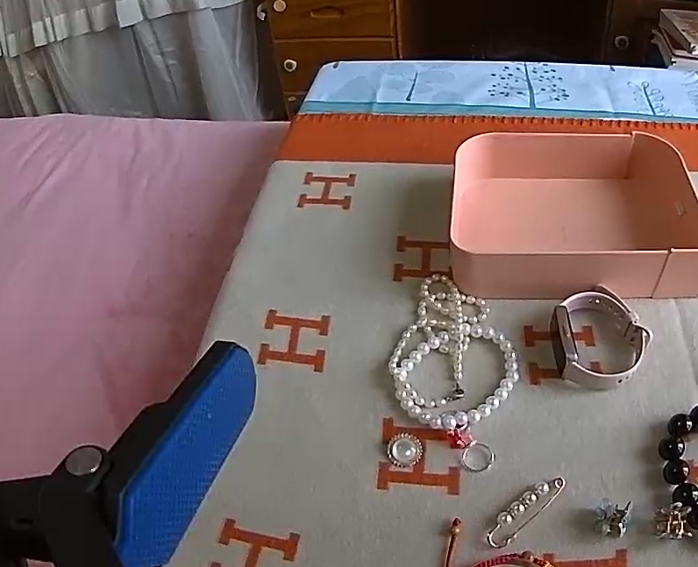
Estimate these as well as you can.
1. Please tell me the depth of the round brooch @ (405, 450) as seen from the camera.
Roughly 0.298 meters.
2. For this image, is the tray @ (580, 272) less than 0.52 meters away from the camera? Return a boolean.
True
3. The spot at pixel (430, 244) or the watch @ (597, 337): which one is nearer the camera?
Pretty sure it's the watch @ (597, 337).
4. Please determine whether the spot at pixel (152, 452) is closer to the camera than the pearls @ (452, 359). Return a boolean.
True
5. Say which is nearer to the lens: the spot at pixel (74, 431) or the pin @ (523, 497).
I'd say the pin @ (523, 497).
6. hey which is further back, the spot at pixel (220, 14) or the spot at pixel (433, 264)
The spot at pixel (220, 14) sits farther back.
7. From the camera, how far is the spot at pixel (172, 47)?
Maybe 1.264 meters.
8. From the camera, how far is the spot at pixel (397, 88)?
The depth is 0.548 meters.
